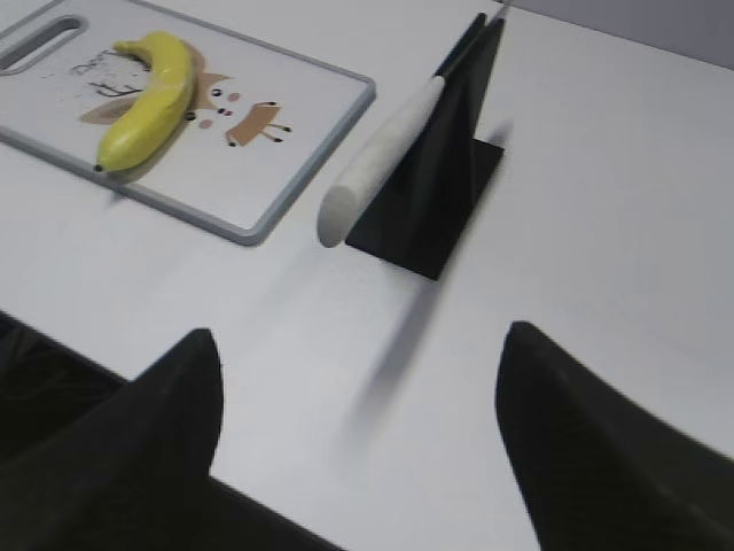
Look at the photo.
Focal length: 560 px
Can you tell if the spot at pixel (283, 424) is closer to the camera than the spot at pixel (80, 110)?
Yes
Please determine how far apart the spot at pixel (80, 110) and the spot at pixel (383, 177) are. Give it in mm. Number only.
351
Find the distance between the spot at pixel (587, 432) and the camera. Give it in mm. Number only.
83
So how far away from us is the spot at pixel (86, 356) in this picture in mm? Number only.
369
